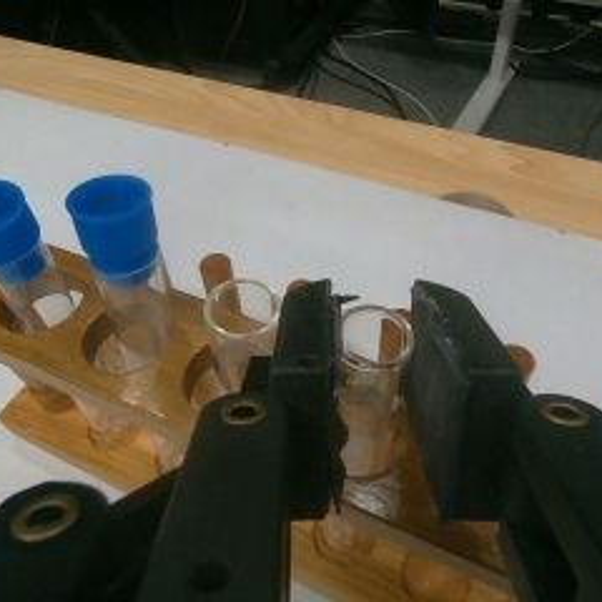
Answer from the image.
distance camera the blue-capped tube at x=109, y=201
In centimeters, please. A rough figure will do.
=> The camera is 11 cm from the blue-capped tube at x=109, y=201.
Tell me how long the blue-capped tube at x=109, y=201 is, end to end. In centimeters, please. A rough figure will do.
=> Maybe 4 cm.
